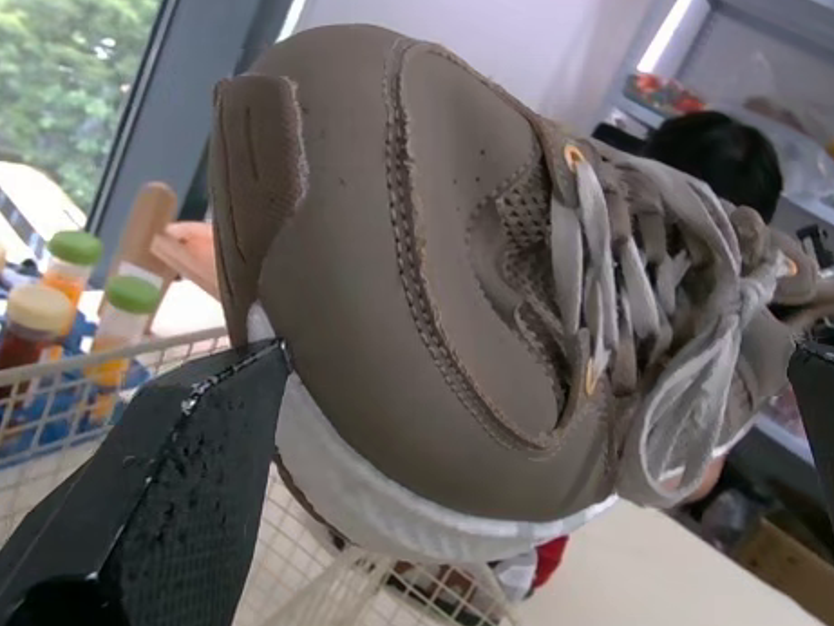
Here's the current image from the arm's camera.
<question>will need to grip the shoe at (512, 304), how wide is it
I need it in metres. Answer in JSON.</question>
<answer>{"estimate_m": 0.093}</answer>
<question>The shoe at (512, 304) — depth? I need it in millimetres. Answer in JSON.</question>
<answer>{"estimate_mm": 134}</answer>
